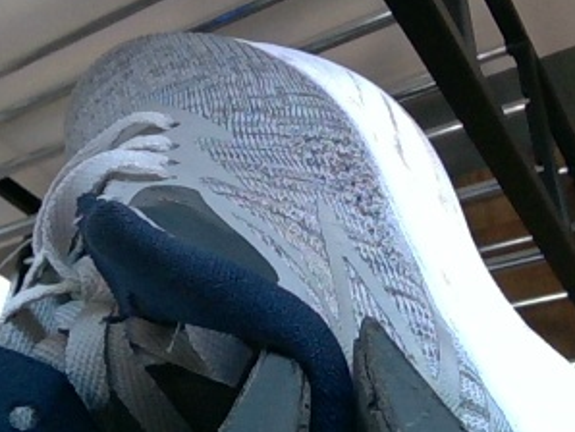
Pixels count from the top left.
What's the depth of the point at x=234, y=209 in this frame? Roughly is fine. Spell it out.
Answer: Five inches
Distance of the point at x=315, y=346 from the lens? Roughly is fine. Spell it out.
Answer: Three inches
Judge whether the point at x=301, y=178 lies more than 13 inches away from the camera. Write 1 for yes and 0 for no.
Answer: 0
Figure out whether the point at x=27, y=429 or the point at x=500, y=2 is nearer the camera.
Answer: The point at x=27, y=429
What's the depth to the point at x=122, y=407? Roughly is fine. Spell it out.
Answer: Five inches
